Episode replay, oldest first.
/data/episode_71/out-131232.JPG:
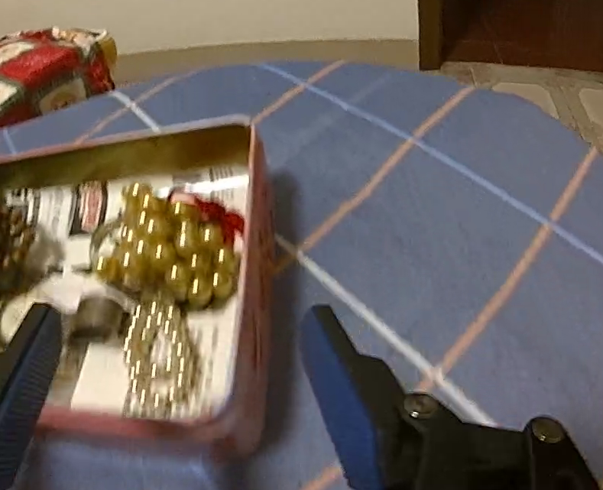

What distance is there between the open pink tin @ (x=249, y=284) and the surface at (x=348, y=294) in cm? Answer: 5.7 centimetres
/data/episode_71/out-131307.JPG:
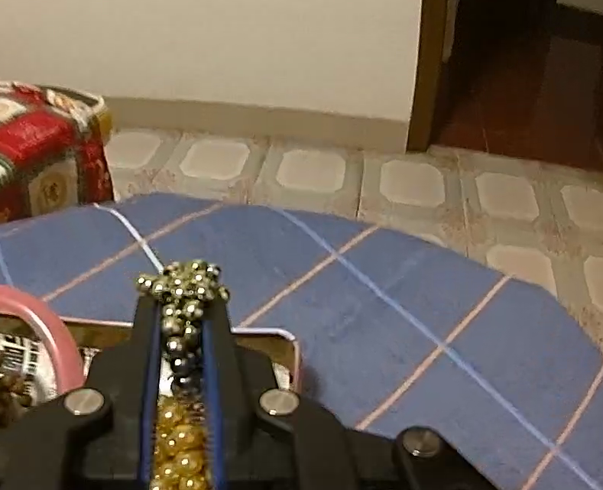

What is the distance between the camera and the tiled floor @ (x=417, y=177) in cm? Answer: 133.0 centimetres
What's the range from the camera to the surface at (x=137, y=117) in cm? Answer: 146.3 centimetres
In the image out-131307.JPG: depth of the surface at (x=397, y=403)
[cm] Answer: 23.1 centimetres
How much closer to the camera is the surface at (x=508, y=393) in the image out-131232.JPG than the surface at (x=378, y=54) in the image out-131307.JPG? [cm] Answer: 104.9 centimetres
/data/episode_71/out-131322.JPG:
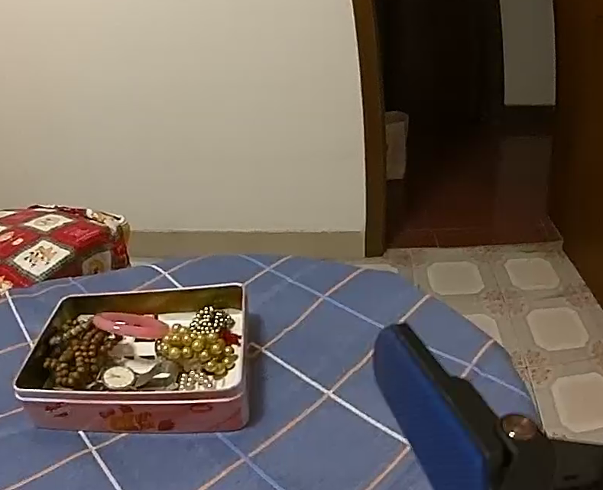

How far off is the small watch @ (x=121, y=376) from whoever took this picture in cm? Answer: 39.8 centimetres
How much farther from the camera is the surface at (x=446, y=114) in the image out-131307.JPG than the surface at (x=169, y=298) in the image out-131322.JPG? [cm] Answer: 111.2 centimetres
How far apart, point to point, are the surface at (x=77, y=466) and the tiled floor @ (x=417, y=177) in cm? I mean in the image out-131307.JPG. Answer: 134.0 centimetres
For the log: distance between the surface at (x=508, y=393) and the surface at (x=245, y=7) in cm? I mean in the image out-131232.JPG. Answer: 135.3 centimetres
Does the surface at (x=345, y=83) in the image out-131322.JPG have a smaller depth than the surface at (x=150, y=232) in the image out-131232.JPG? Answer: no
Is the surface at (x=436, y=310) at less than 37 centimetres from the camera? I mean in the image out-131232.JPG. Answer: yes
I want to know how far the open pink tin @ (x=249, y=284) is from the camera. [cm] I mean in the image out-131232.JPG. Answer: 16.7 centimetres
